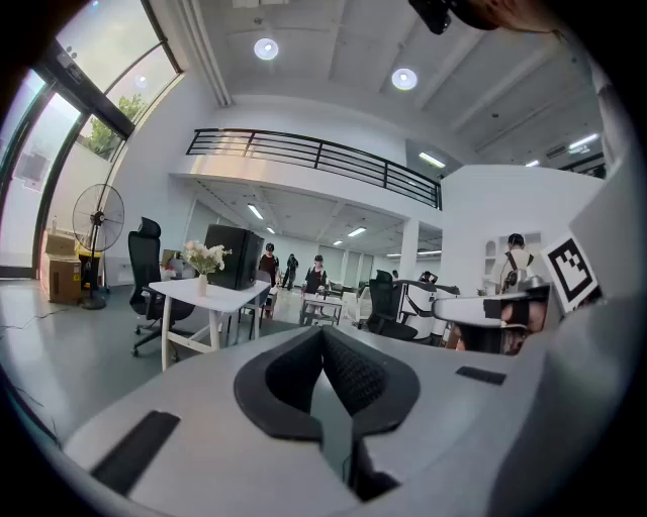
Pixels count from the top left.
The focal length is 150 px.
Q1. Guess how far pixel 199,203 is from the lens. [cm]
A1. roughly 361.5cm

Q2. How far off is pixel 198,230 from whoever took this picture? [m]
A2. roughly 3.867m

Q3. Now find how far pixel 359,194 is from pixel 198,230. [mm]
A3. roughly 4602mm

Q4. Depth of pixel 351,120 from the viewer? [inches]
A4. roughly 121.4in

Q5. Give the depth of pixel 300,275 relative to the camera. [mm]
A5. roughly 6054mm

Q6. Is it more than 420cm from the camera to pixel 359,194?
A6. no

